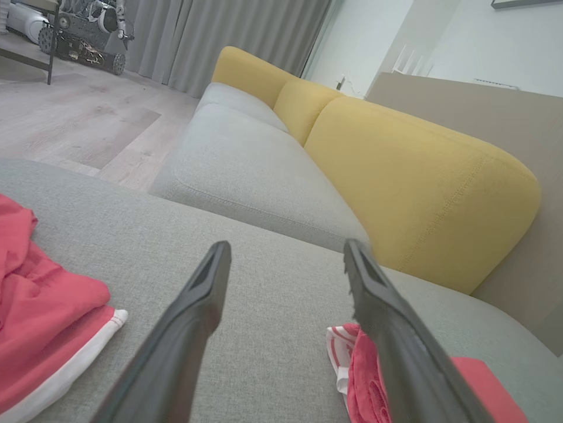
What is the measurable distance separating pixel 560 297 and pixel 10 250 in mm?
987

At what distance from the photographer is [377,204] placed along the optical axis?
0.864m

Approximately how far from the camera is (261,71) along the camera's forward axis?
263.8cm

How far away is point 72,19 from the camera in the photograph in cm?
244.1

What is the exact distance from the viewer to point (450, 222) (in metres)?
0.667

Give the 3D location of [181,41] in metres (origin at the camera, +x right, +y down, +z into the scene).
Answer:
(-1.092, -1.859, 3.184)

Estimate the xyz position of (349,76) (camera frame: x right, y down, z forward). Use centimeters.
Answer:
(50.7, -99.7, 214.8)

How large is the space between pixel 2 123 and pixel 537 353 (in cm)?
183.5

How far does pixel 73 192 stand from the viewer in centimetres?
35.6

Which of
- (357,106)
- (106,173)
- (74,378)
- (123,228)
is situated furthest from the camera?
(357,106)

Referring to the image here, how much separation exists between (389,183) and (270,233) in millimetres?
508

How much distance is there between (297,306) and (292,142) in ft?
3.862

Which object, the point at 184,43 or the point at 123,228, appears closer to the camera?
the point at 123,228

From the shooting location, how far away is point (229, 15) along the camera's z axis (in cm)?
315.4

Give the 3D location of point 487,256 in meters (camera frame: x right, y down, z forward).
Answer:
(0.539, 0.117, 0.726)

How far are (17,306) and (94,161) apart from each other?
120.4 cm

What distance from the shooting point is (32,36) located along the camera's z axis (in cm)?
246.5

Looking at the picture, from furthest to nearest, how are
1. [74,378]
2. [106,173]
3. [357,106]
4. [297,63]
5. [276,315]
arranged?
[297,63]
[357,106]
[106,173]
[276,315]
[74,378]

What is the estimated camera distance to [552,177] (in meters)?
0.738

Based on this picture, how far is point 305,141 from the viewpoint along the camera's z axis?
1.709m

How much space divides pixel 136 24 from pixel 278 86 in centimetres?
174.0

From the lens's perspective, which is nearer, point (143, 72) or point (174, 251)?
point (174, 251)

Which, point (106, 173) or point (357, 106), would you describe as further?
point (357, 106)
